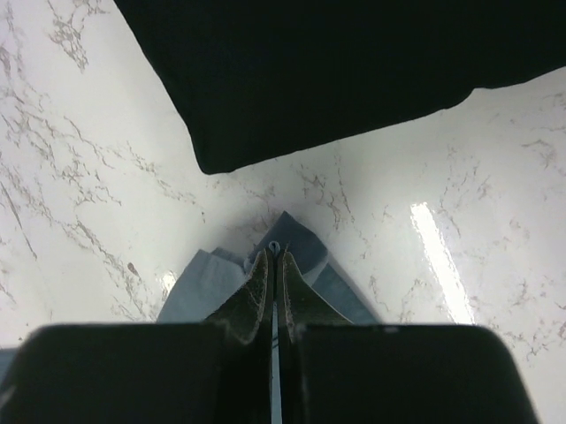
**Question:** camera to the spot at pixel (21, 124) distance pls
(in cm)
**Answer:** Approximately 33.3cm

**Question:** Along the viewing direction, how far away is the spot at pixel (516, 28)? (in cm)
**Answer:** Approximately 17.8cm

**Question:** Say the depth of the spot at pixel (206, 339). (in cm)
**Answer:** Approximately 3.3cm

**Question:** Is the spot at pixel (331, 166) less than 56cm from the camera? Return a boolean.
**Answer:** True

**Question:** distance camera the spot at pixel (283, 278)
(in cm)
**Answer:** Approximately 11.1cm

